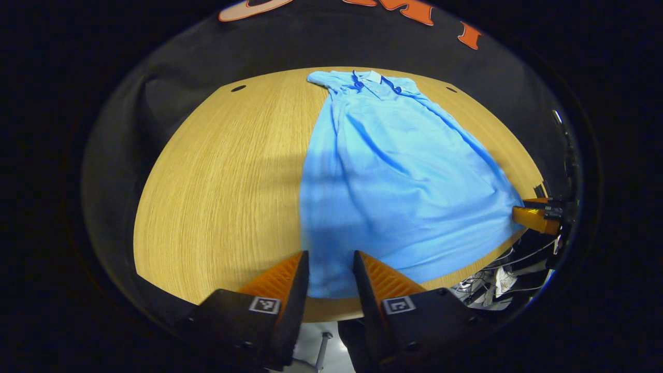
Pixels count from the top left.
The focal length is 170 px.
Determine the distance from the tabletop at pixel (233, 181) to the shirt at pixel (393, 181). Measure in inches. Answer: 8.1 inches
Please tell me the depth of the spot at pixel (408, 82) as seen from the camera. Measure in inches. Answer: 14.8 inches
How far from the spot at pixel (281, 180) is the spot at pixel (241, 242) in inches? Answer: 3.8 inches
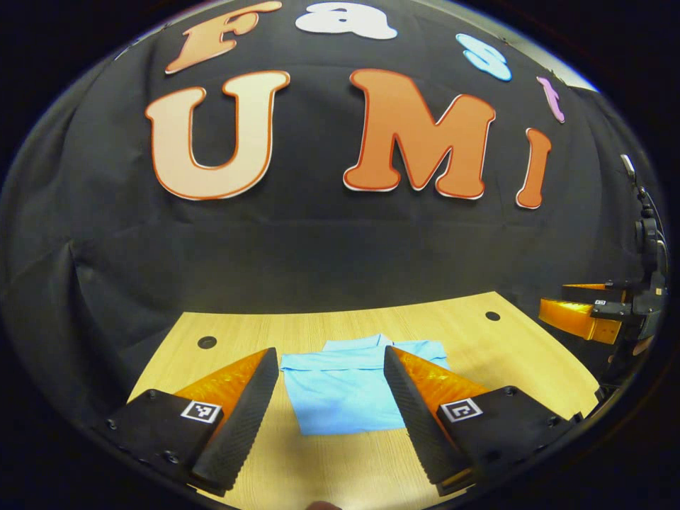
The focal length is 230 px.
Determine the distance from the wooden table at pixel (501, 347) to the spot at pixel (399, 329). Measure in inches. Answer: 12.6 inches
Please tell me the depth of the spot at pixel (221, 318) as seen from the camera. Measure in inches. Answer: 24.3 inches
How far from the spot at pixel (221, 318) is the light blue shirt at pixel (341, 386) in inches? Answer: 17.5 inches
